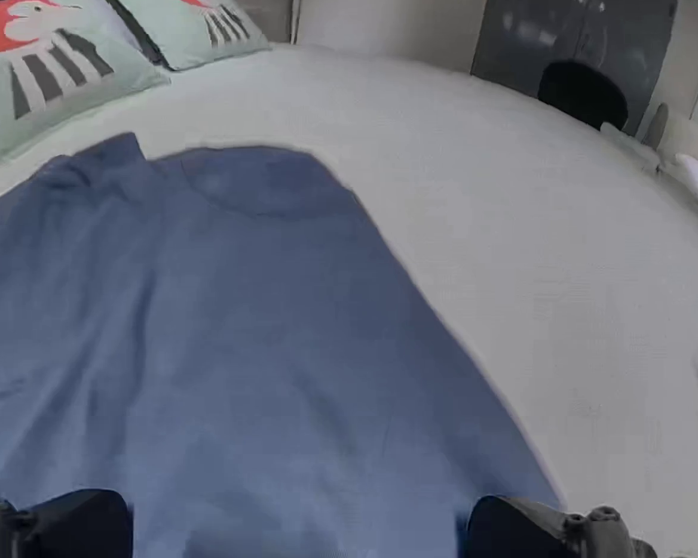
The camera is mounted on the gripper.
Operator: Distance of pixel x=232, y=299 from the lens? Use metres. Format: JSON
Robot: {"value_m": 0.144}
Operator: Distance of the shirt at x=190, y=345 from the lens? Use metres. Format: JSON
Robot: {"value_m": 0.124}
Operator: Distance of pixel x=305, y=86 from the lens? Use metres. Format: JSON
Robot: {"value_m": 0.440}
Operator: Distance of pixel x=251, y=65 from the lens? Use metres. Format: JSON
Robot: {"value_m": 0.567}
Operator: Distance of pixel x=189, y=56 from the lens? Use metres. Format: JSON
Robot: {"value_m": 0.657}
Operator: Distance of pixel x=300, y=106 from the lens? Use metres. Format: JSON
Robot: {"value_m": 0.361}
